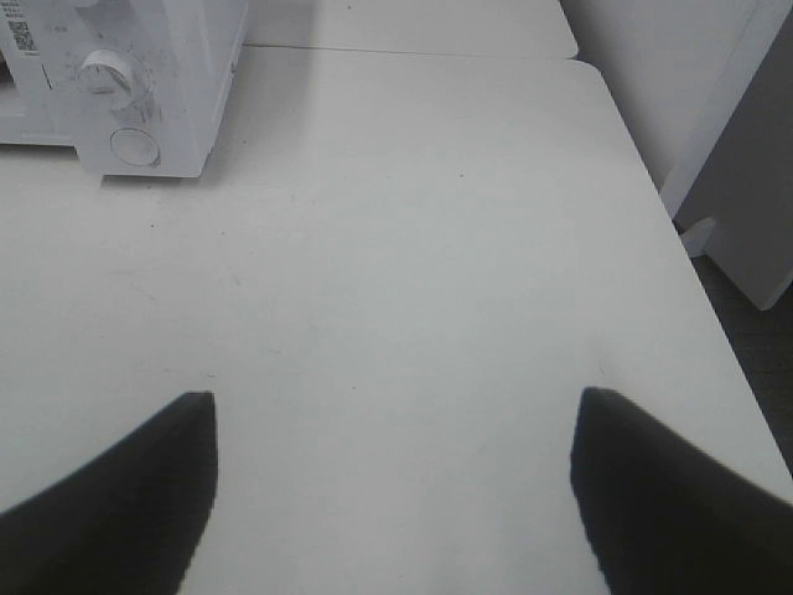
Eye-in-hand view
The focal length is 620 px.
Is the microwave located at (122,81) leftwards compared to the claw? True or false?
true
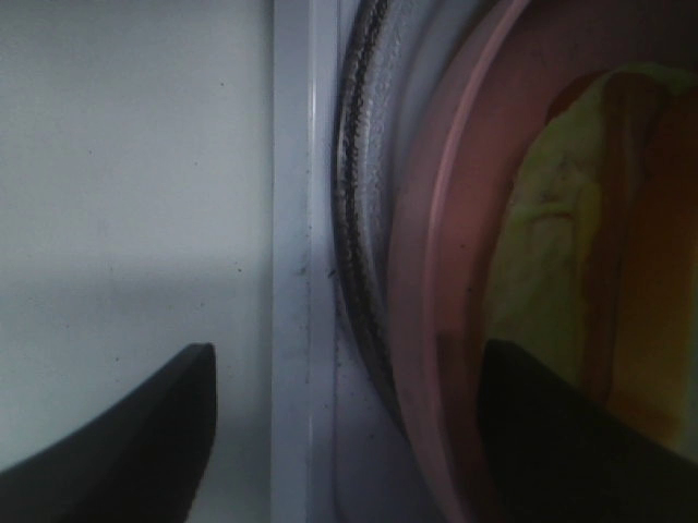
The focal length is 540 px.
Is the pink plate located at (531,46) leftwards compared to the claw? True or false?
false
